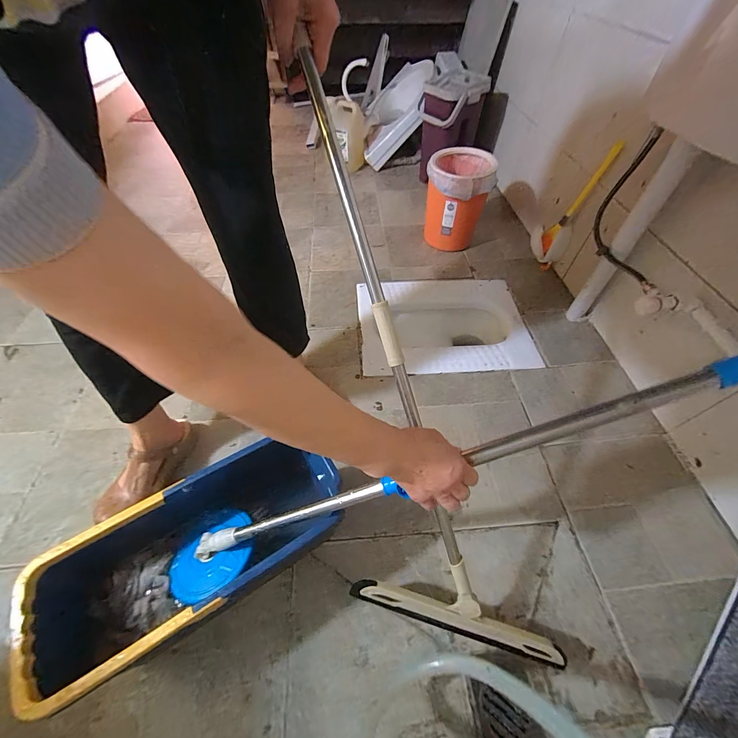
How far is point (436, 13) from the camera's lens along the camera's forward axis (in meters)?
1.559

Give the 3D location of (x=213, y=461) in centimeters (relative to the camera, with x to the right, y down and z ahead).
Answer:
(-37.2, 22.1, 77.9)

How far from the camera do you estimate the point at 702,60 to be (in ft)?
2.117

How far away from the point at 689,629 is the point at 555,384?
53.7 centimetres

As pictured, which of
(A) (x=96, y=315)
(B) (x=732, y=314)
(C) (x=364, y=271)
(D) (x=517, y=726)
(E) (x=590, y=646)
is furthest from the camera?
(B) (x=732, y=314)

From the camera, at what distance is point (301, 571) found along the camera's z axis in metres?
0.637

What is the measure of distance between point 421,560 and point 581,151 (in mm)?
1223

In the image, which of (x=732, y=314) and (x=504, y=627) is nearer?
(x=504, y=627)

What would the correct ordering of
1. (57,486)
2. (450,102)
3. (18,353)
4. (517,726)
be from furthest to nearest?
(450,102)
(18,353)
(57,486)
(517,726)

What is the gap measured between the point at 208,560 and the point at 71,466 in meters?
0.470

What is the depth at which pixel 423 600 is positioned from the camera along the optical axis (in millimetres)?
541

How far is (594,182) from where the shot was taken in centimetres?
94.3

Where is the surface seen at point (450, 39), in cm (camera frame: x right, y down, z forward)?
(40.6, -164.2, 162.9)

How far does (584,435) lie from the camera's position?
0.819 m

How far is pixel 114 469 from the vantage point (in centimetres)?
75.6

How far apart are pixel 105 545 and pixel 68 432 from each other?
0.392 metres

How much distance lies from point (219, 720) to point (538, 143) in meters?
1.775

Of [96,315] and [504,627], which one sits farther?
[504,627]

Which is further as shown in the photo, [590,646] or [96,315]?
[590,646]

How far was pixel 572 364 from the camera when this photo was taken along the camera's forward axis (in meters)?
0.949

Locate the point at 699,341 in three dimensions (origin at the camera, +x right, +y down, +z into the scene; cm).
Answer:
(71.0, -5.9, 70.2)

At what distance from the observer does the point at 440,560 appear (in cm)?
66.3

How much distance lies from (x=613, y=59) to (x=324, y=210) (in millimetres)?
1075
